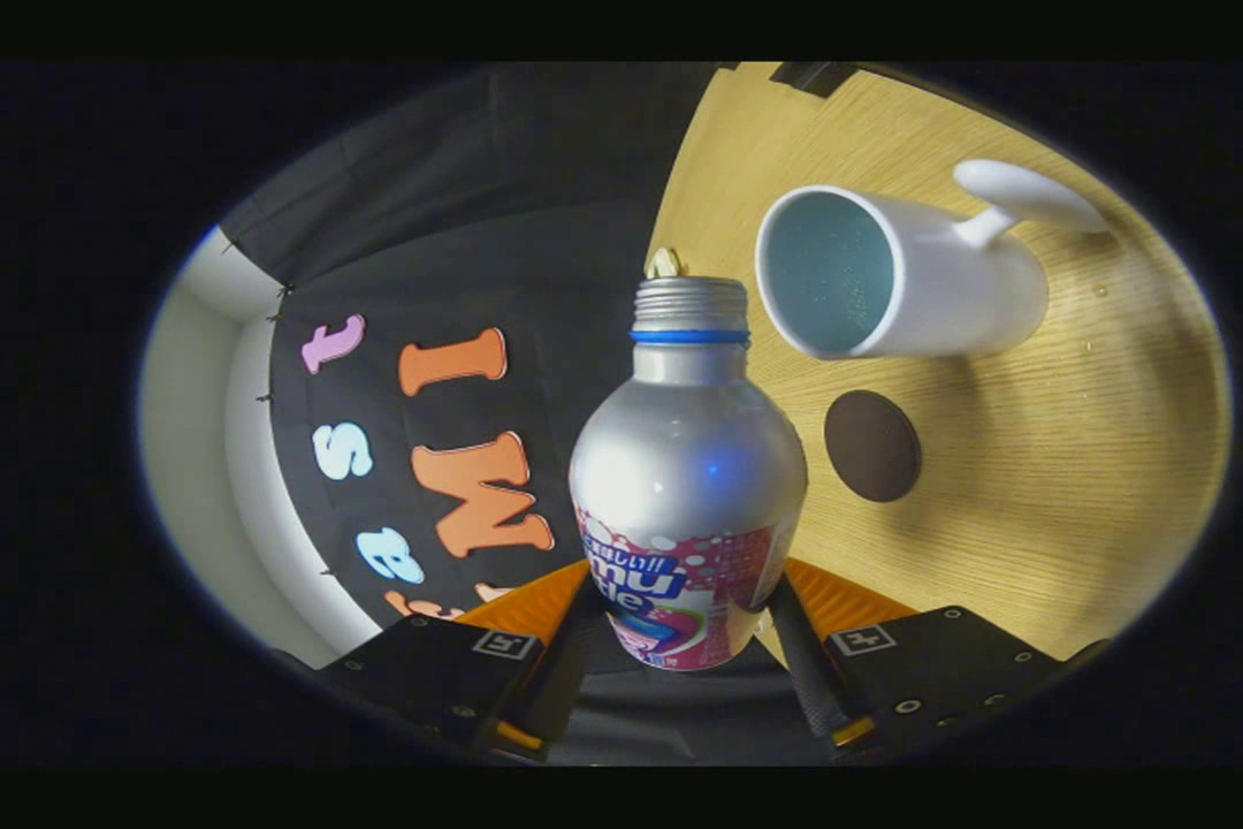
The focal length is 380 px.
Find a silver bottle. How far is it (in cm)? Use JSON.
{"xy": [686, 458], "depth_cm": 8.4}
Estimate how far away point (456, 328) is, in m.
0.653
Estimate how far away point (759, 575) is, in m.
0.099
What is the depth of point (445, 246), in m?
0.618
